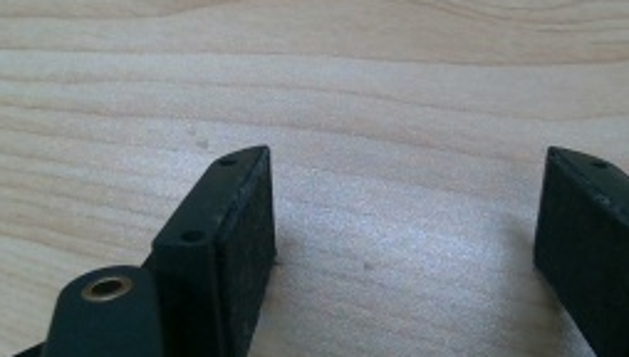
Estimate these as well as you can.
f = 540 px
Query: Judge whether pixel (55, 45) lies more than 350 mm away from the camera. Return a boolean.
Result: false
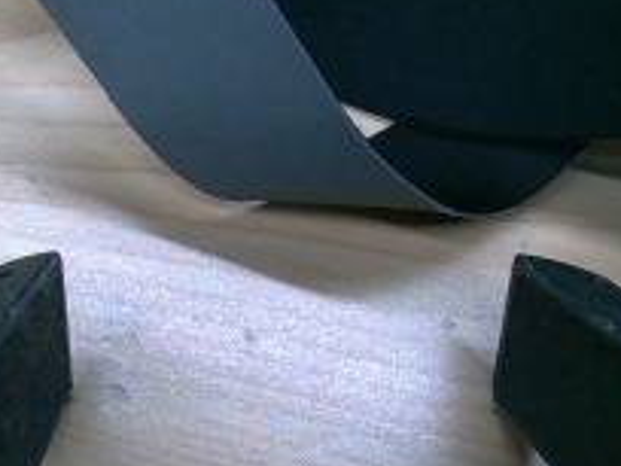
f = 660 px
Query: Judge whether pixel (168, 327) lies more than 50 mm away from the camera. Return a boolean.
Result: true
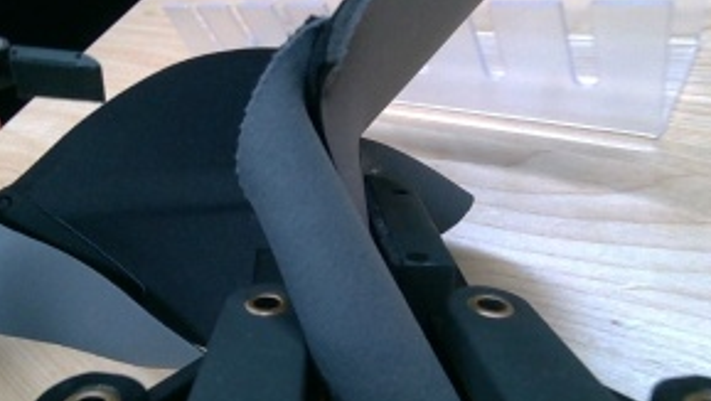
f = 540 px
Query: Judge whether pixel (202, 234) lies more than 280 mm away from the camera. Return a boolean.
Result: false
